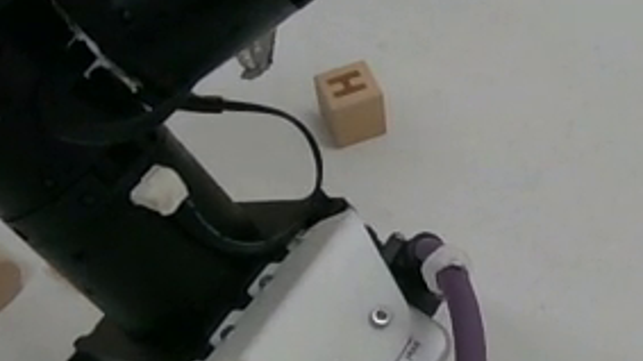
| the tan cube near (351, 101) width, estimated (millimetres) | 34 |
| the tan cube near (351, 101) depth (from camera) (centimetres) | 47.4 |
